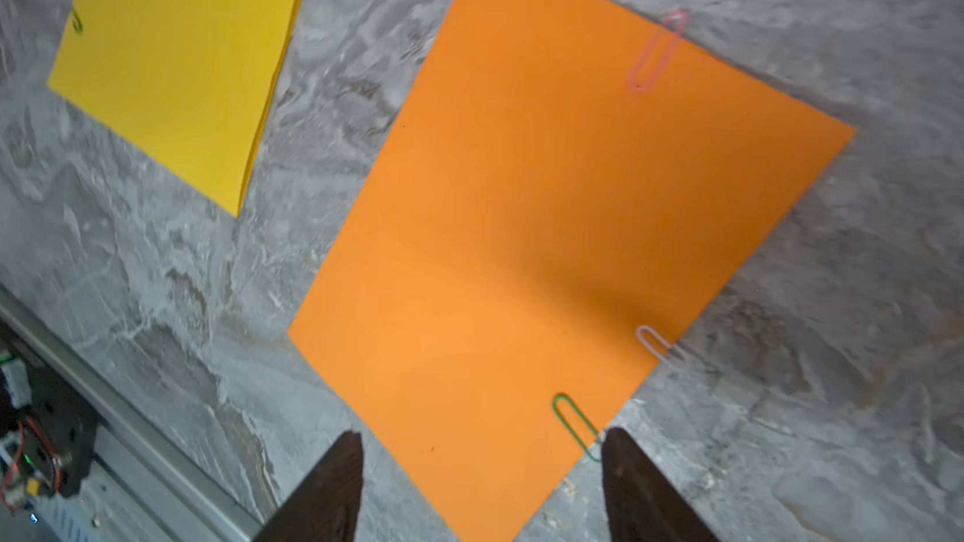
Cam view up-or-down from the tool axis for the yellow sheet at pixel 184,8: up
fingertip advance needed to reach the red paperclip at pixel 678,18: 9.9 centimeters
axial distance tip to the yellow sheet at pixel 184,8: 20.6 centimeters
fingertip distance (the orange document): 9.4 centimeters
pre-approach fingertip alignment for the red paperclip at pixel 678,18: 7.0 centimeters right, then 9.0 centimeters up
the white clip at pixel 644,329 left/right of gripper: right
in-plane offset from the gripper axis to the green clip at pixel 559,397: 3.0 centimeters right, then 4.3 centimeters down
